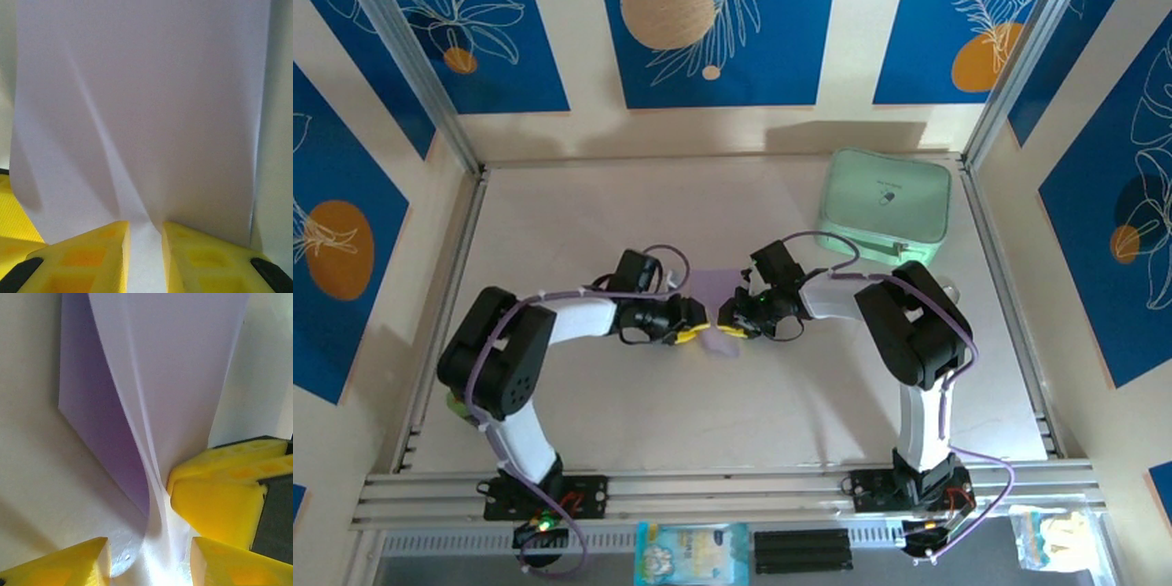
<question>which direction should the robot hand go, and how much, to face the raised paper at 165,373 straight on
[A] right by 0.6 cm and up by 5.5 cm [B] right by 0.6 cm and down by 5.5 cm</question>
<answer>A</answer>
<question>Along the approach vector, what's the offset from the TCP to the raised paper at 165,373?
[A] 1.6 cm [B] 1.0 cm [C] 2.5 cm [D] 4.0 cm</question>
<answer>D</answer>
